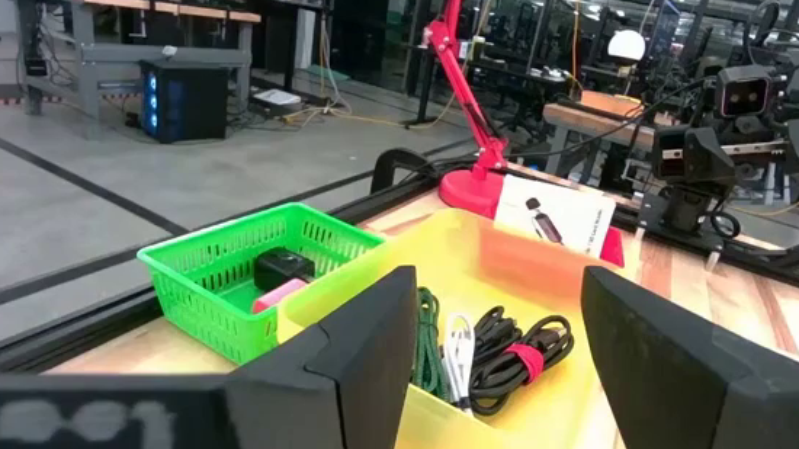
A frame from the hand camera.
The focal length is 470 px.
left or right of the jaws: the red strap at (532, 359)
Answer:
Right.
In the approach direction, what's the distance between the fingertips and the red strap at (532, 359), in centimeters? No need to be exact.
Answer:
I'd say 19 cm.
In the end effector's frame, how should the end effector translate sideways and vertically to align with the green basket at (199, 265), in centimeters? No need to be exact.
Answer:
Shift 21 cm left and 11 cm down.
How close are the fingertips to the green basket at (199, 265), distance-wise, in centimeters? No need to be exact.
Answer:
Close to 32 cm.
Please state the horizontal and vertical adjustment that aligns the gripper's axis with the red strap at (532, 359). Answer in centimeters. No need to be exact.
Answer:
Move the gripper 4 cm right and 17 cm down.
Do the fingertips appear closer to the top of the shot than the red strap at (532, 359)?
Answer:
Yes.
